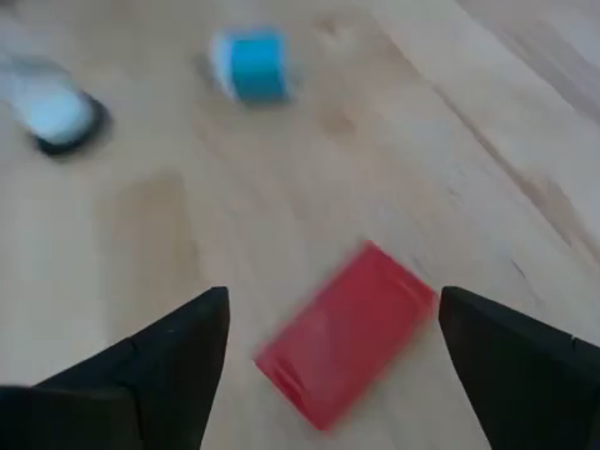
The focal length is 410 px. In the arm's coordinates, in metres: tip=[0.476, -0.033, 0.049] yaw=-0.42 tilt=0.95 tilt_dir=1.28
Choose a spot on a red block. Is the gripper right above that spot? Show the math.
Red block: pixel (344, 331)
Spot straight below the gripper: (343, 338)
Gap right in the image ≈ 0.000 m
Gap up in the image ≈ 0.002 m
Image right, in the arm's axes = (cos(yaw), sin(yaw)) = (cos(-0.42), sin(-0.42)) = (0.913, -0.408)
Image up, in the arm's axes = (-sin(yaw), cos(yaw)) = (0.408, 0.913)
Move = gap right × image right + gap up × image up = 0.000 × (0.913, -0.408) + 0.002 × (0.408, 0.913) = (0.001, 0.002) m
New position = tip + move = (0.476, -0.033) + (0.001, 0.002) = (0.477, -0.031) m
Length of the move = √(0.001² + 0.002²) = 0.002 m
Lined up (within 0.02 m)? 0.002 < 0.02, so yes
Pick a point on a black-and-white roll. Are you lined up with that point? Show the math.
Black-and-white roll: pixel (56, 118)
Spot straight below the gripper: (343, 338)
Gap right in the image ≈ -0.147 m
Gap up in the image ≈ 0.129 m
Image right, in the arm's axes = (cos(yaw), sin(yaw)) = (cos(-0.42), sin(-0.42)) = (0.913, -0.408)
Image up, in the arm's axes = (-sin(yaw), cos(yaw)) = (0.408, 0.913)
Move = gap right × image right + gap up × image up = -0.147 × (0.913, -0.408) + 0.129 × (0.408, 0.913) = (-0.082, 0.178) m
New position = tip + move = (0.476, -0.033) + (-0.082, 0.178) = (0.394, 0.145) m
Length of the move = √((-0.082)² + 0.178²) = 0.196 m
Lined up (within 0.02 m)? 0.196 ≥ 0.02, so no
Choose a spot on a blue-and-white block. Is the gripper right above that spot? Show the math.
Blue-and-white block: pixel (251, 65)
Spot straight below the gripper: (343, 338)
Gap right in the image ≈ -0.036 m
Gap up in the image ≈ 0.136 m
Image right, in the arm's axes = (cos(yaw), sin(yaw)) = (cos(-0.42), sin(-0.42)) = (0.913, -0.408)
Image up, in the arm's axes = (-sin(yaw), cos(yaw)) = (0.408, 0.913)
Move = gap right × image right + gap up × image up = -0.036 × (0.913, -0.408) + 0.136 × (0.408, 0.913) = (0.023, 0.139) m
New position = tip + move = (0.476, -0.033) + (0.023, 0.139) = (0.499, 0.106) m
Length of the move = √(0.023² + 0.139²) = 0.141 m
Lined up (within 0.02 m)? 0.141 ≥ 0.02, so no
